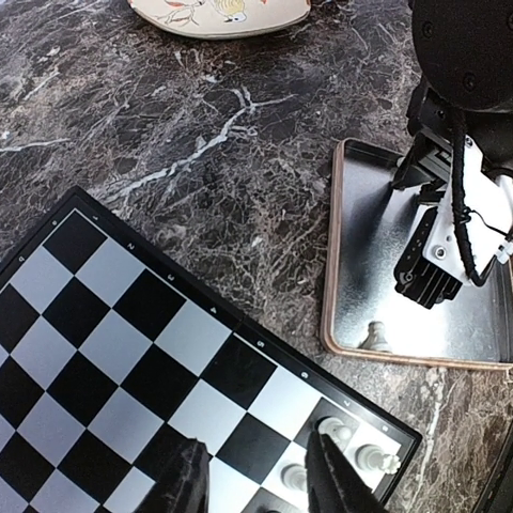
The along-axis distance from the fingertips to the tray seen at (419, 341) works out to 0.13 metres.
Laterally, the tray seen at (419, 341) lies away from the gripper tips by 0.12 metres to the right.
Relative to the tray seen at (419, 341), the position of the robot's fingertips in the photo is lower.
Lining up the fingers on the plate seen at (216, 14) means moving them 0.04 metres to the left and 0.19 metres up.
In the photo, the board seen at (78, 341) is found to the left of the gripper.
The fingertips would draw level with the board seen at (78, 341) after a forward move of 0.09 metres.
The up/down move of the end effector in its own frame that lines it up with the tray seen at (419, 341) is 0.06 metres down.
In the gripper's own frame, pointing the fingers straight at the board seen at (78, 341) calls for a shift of 0.10 metres to the left and 0.03 metres down.
